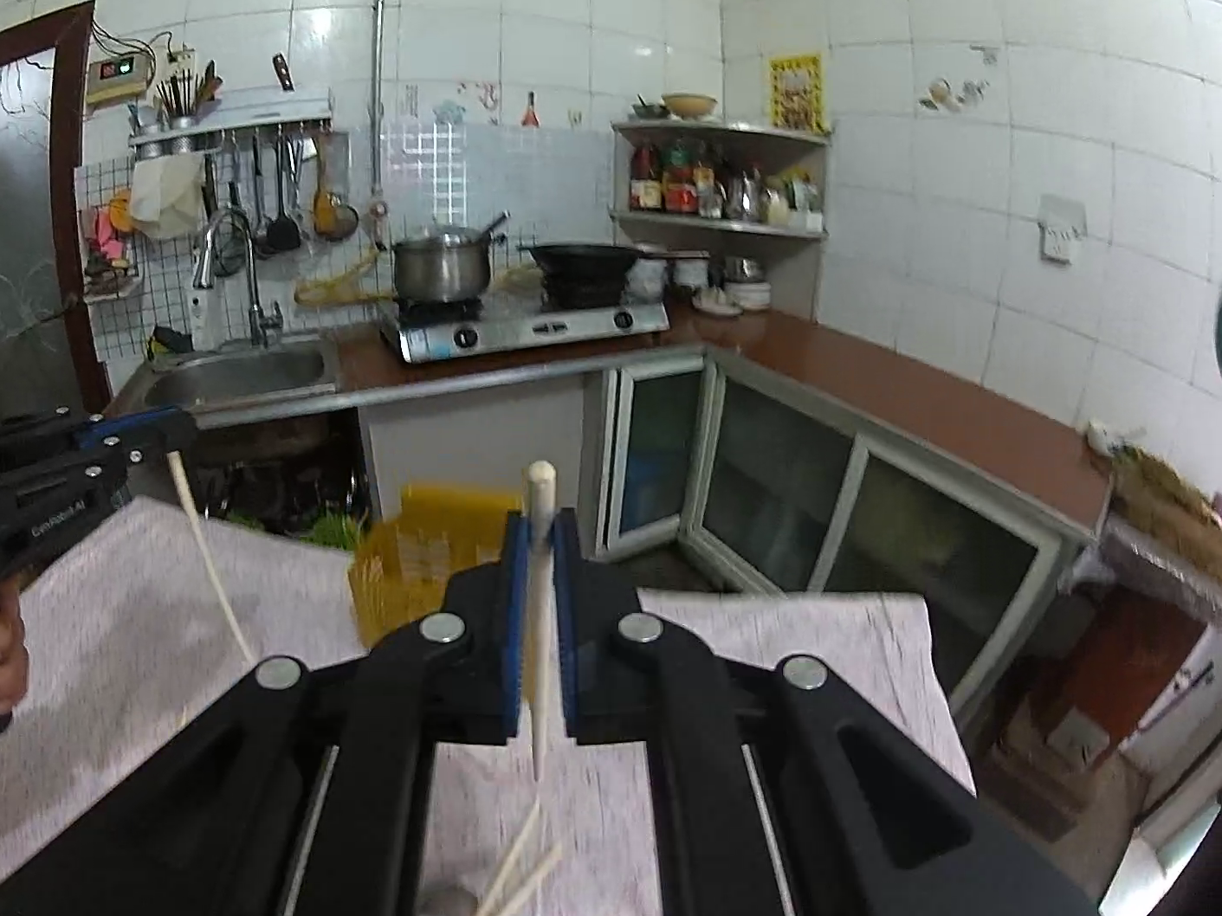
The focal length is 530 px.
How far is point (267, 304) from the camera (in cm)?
135.3
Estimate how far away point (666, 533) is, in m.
1.60
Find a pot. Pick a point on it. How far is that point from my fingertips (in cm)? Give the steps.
Where the fingertips would meet: pixel (540, 532), depth ≈ 12.9 cm
Pot: pixel (441, 267), depth ≈ 122.0 cm
Forward = object depth − fingertip depth = 122.0 − 12.9 = 109.1 cm
Right of the fingertips ≈ -22.5 cm
Down from the fingertips ≈ -31.3 cm
Straight-line distance = √(forward² + right² + down²) = √(109.1² + (-22.5)² + (-31.3)²) = 115.7 cm
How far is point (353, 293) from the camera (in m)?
1.50
